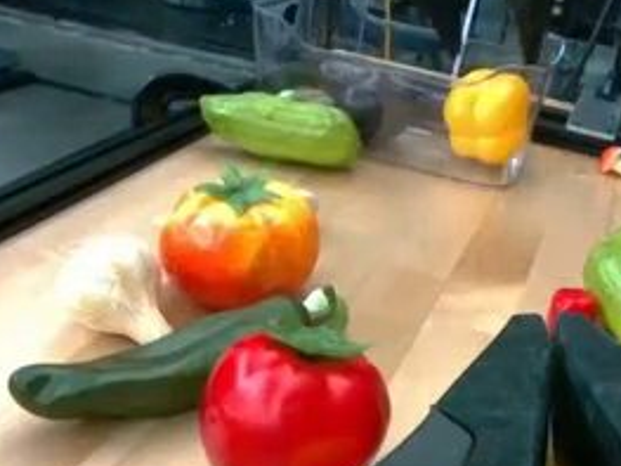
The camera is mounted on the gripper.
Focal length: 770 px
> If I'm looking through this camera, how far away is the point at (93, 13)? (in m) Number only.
3.856
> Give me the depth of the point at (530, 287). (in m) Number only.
0.481
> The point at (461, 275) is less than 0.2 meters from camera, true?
no
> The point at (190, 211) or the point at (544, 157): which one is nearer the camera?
point at (190, 211)
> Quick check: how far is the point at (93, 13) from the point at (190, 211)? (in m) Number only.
3.707
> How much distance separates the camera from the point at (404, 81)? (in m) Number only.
0.615
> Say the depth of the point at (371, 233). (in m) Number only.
0.534
